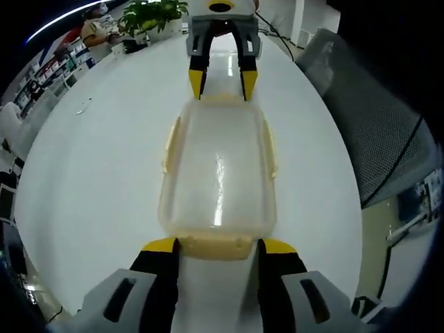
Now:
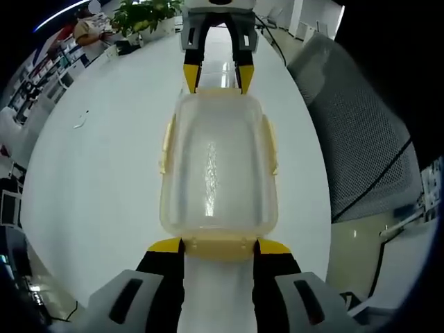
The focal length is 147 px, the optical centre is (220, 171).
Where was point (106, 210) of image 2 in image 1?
[97, 200]
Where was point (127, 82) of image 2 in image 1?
[134, 76]
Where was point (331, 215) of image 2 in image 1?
[360, 200]
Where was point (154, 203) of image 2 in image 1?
[156, 189]
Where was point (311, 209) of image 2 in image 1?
[342, 193]
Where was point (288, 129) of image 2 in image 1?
[305, 114]
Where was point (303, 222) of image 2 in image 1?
[337, 208]
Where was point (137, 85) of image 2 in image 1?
[143, 78]
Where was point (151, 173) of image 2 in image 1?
[155, 154]
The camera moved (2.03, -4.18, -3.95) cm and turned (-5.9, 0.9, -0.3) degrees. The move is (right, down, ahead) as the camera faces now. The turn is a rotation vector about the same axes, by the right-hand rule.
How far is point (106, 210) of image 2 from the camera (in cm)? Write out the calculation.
Match in image 1: (97, 200)
Lens distortion: too large to triangulate
Depth by eye ≈ 18.3 cm
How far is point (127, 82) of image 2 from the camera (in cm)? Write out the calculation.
Match in image 1: (134, 76)
Lens distortion: too large to triangulate
Depth by eye ≈ 30.9 cm
